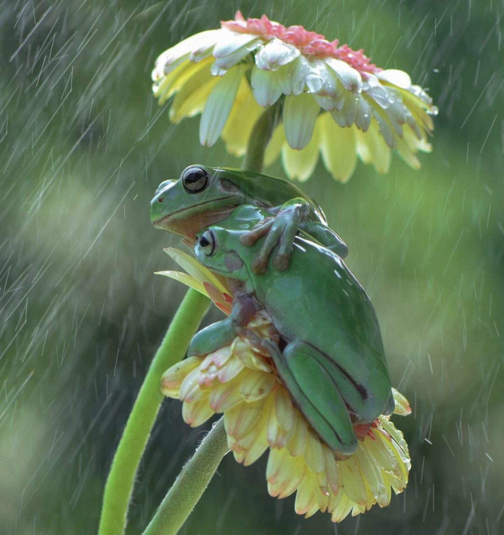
nearest pick (the spot at pixel (378,153), the yellow gerbera flower at (309,90)): the yellow gerbera flower at (309,90)
camera range to the spot at pixel (290,243): 27.6 centimeters
distance camera to the spot at pixel (293,295): 27.3 centimeters
the spot at pixel (257,84) distance from viewpoint: 30.8 centimeters
